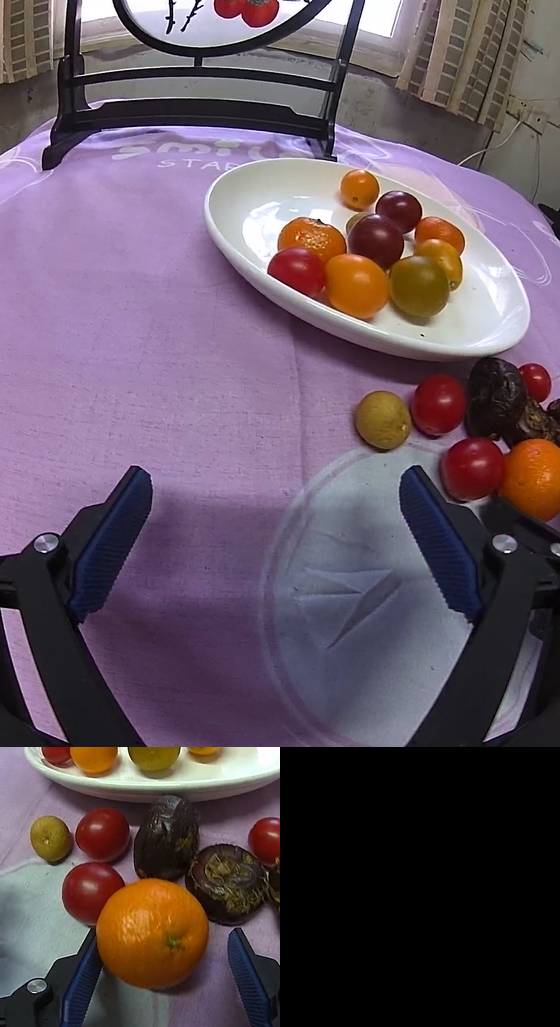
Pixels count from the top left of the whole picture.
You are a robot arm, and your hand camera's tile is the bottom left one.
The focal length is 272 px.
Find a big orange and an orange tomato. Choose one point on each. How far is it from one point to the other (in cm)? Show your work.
Big orange: at (153, 933), depth ~ 9.2 cm
Orange tomato: at (94, 749), depth ~ 17.6 cm
Gap in the image plane ~ 11.6 cm
Depth gap = 17.6 - 9.2 = 8.4 cm
Straight-line distance = sqrt(gap in the image plane**2 + depth gap**2) = sqrt(11.6**2 + 8.4**2) = 14.3 cm
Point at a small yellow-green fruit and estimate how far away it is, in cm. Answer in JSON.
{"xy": [50, 837], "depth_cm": 14.6}
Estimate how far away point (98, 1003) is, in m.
0.112
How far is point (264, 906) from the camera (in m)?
0.137
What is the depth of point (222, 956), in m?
0.123
